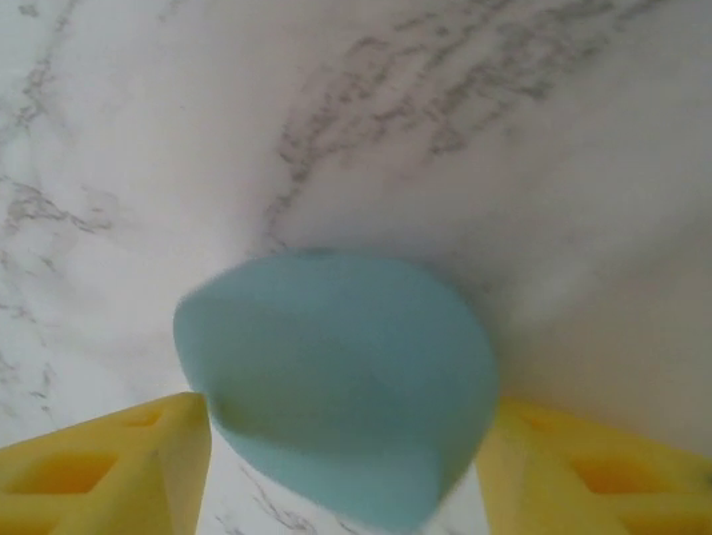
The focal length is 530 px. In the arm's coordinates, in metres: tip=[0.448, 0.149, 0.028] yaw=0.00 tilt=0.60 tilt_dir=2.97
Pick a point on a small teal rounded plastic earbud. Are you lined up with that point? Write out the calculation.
Small teal rounded plastic earbud: pixel (344, 368)
Going straight down, the gripper lands at: (342, 418)
Offset right in the image ≈ 0.007 m
Offset up in the image ≈ 0.019 m
Image right, in the arm's axes = (cos(yaw), sin(yaw)) = (cos(0.00), sin(0.00)) = (1.000, 0.000)
Image up, in the arm's axes = (-sin(yaw), cos(yaw)) = (0.000, 1.000)
Move = offset right * image right + offset up * image up = 0.007 * (1.000, 0.000) + 0.019 * (0.000, 1.000) = (0.007, 0.019) m
Target = tip + move = (0.448, 0.149) + (0.007, 0.019) = (0.455, 0.168) m
Distance to move = sqrt(0.007^2 + 0.019^2) = 0.02025 m
Lined up (within 0.02 m)? 0.02025 >= 0.02, so no
